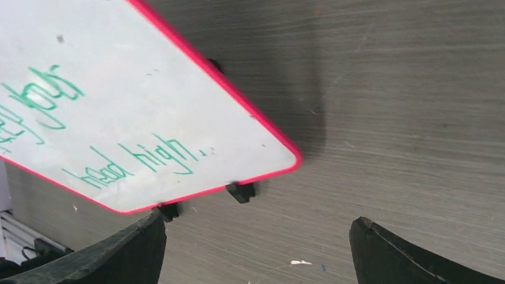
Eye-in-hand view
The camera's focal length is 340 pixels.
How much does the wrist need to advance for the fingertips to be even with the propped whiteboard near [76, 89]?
Approx. 16 cm
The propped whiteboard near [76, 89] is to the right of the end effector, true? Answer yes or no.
No
